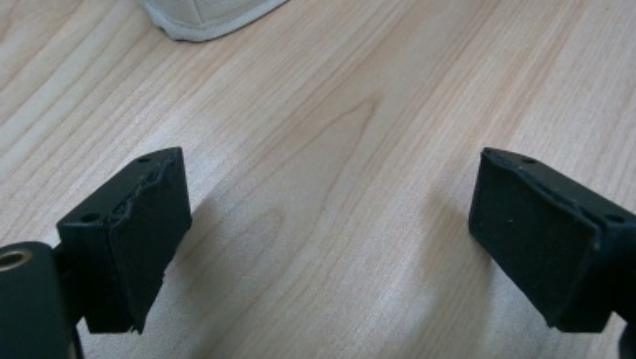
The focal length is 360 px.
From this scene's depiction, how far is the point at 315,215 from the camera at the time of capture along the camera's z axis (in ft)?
0.34

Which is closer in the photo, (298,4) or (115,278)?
(115,278)

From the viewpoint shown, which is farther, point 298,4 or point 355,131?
point 298,4

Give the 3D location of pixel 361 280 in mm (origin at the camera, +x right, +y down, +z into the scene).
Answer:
(12, 27, 97)

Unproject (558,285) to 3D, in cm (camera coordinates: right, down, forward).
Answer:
(4.2, 1.9, 6.4)

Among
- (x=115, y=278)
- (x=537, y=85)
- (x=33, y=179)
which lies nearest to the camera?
(x=115, y=278)

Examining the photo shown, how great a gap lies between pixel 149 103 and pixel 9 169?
46 millimetres

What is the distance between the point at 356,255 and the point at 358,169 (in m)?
0.03

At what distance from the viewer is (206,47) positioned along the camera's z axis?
0.13 m

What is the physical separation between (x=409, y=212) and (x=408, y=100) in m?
0.04

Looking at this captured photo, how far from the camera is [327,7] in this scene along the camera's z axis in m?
0.14

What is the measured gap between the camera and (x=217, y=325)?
90 millimetres

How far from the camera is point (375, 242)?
10.1 cm

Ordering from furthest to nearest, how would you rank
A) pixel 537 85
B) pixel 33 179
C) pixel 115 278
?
pixel 537 85
pixel 33 179
pixel 115 278

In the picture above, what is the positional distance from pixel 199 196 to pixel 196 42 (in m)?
0.06

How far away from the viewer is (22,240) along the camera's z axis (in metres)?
0.10

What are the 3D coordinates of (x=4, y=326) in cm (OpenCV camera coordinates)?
(-4.1, 1.9, 4.5)

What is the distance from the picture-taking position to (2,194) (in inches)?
4.00

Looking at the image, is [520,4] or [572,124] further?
[520,4]

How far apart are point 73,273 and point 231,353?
44mm

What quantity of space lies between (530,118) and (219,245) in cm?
10.7

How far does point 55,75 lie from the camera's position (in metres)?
0.12

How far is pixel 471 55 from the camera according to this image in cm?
13.0
